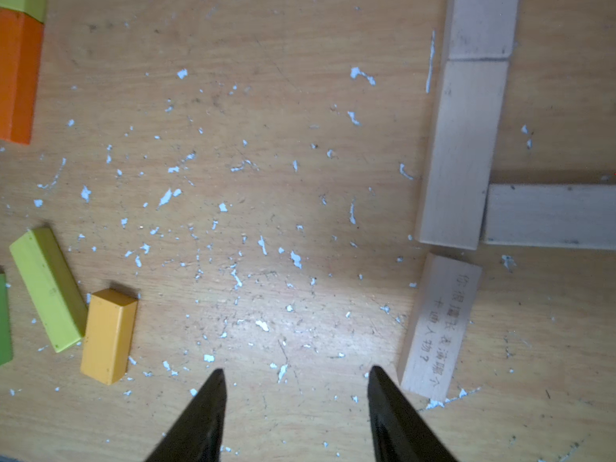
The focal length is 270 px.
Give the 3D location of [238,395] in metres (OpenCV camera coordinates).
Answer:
(-0.050, 0.110, 0.187)

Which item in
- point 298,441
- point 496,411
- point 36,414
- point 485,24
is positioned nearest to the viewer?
point 485,24

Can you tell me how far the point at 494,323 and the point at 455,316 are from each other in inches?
1.15

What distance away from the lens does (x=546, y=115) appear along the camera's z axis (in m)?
0.15

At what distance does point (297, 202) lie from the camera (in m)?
0.17

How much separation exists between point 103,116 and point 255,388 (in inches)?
8.63

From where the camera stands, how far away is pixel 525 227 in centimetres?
14.1

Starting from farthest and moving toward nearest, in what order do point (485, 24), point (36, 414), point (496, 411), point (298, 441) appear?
point (36, 414) > point (298, 441) > point (496, 411) > point (485, 24)

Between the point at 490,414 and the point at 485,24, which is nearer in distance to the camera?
the point at 485,24

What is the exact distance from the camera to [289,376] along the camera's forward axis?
7.10 inches

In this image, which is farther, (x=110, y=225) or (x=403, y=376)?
(x=110, y=225)

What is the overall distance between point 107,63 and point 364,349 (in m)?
0.26

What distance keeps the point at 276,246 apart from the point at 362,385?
0.10 metres

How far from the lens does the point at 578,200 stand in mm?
137

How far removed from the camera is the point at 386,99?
161 millimetres

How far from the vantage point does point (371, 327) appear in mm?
170

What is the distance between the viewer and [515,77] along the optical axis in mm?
150

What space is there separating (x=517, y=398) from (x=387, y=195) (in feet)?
0.43

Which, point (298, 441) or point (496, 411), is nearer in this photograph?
point (496, 411)

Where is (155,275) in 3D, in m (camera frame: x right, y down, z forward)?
(-0.115, 0.031, 0.191)

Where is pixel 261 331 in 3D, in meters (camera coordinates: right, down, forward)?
(-0.033, 0.065, 0.182)

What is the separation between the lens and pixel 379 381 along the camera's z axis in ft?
0.28

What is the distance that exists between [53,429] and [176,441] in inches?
10.80
